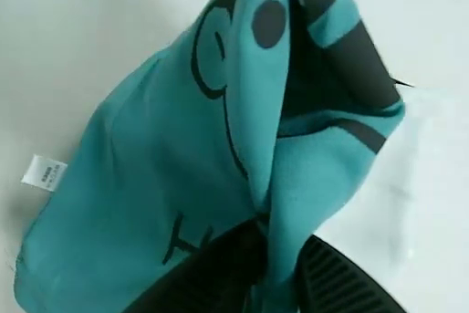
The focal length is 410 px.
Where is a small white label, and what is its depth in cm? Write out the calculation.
Position in the image: (45, 173)
Edge pixels: (39, 187), (48, 158)
Size in the image = sqrt((48 - 39)**2 + (187 - 158)**2) = 30 px
True size ~ 1.7 cm
Depth = focal length * true size / size in the image = 410 * 1.7 / 30 = 23.2 cm
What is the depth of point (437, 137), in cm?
28.2
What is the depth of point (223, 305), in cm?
9.7
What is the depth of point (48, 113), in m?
0.23
